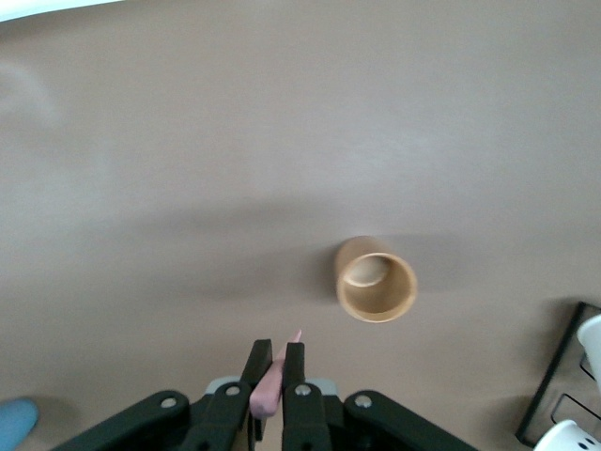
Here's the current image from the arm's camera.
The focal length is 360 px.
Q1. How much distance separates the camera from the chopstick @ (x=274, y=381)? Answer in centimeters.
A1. 12.6 centimeters

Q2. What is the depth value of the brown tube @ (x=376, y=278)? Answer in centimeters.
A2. 50.2 centimeters

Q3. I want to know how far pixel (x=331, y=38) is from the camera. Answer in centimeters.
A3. 47.8 centimeters

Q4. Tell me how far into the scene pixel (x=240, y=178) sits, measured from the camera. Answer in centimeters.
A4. 51.0 centimeters

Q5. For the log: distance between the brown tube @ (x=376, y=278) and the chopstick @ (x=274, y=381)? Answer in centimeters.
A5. 39.3 centimeters

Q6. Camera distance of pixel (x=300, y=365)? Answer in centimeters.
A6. 13.7 centimeters

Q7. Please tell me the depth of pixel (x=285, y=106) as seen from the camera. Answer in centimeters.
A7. 49.4 centimeters

